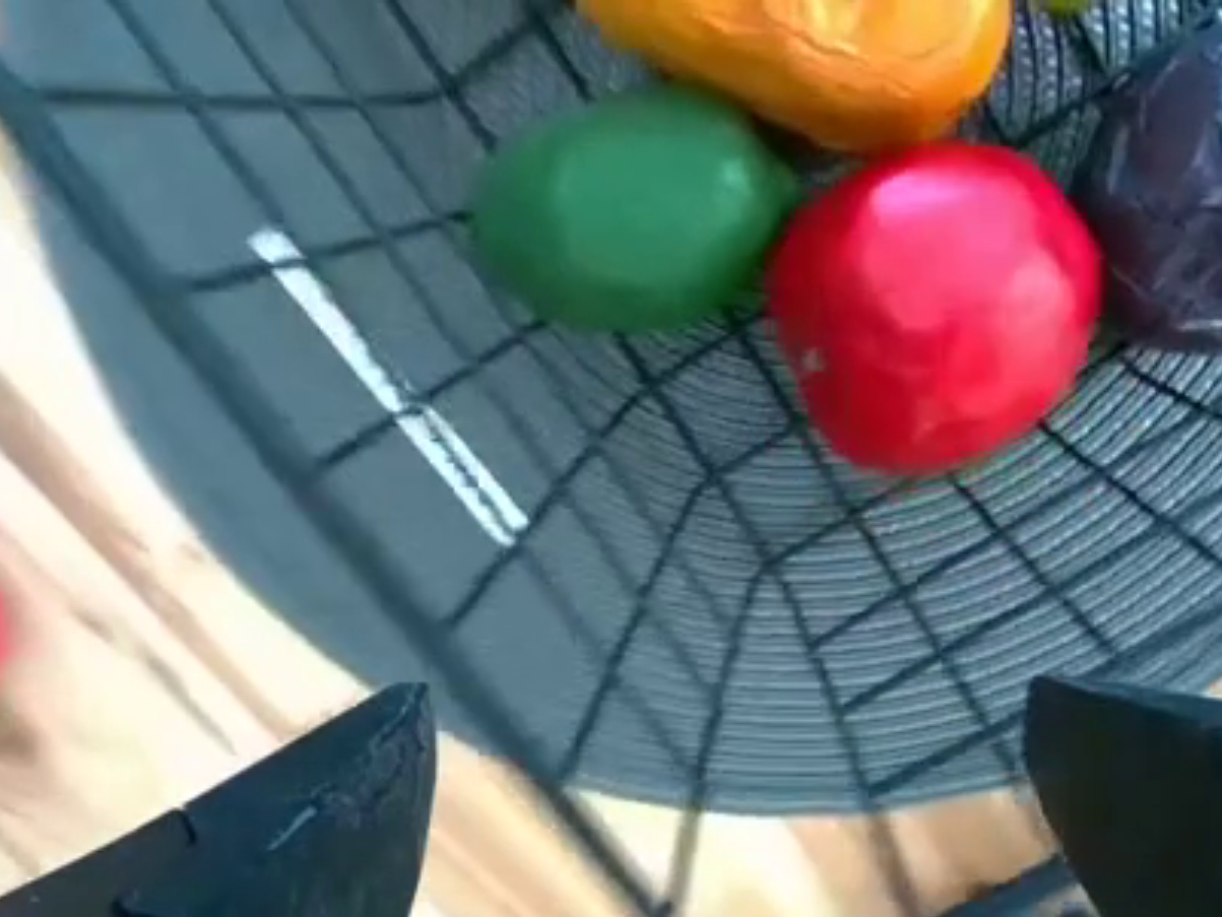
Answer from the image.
[request] To find the red tomato at (946, 290) in a copy of this photo rotated 180 degrees, should you look on the right or left?
A. right B. left
[reply] B
[request] Compared with panning right, does panning the camera left carry more or less chance of the red tomato at (946, 290) blocking the middle of the view?
A. more B. less
[reply] B
